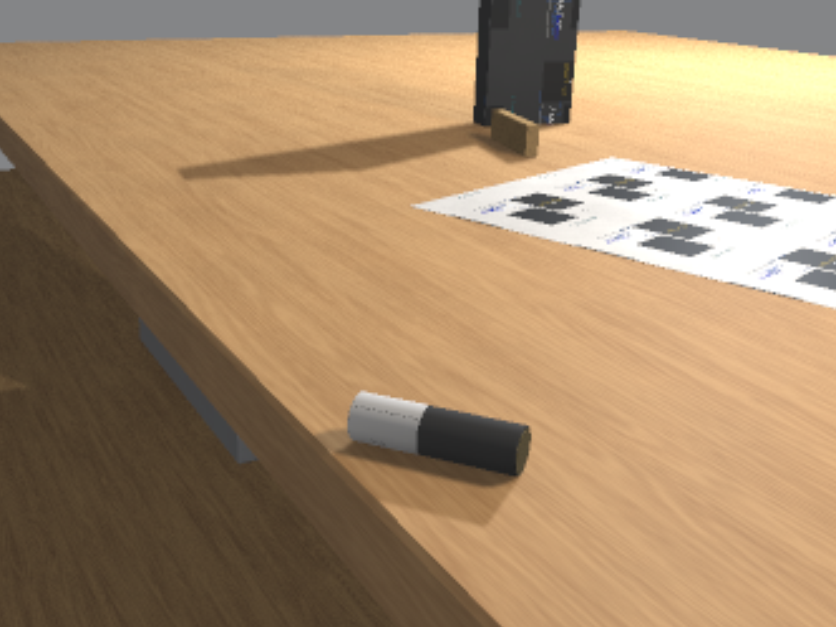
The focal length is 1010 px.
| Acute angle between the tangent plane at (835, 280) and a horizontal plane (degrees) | 0 |
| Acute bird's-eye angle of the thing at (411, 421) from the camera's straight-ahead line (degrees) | 68 |
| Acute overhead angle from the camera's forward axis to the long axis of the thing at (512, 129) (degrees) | 16 |
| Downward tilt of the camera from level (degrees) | 20 |
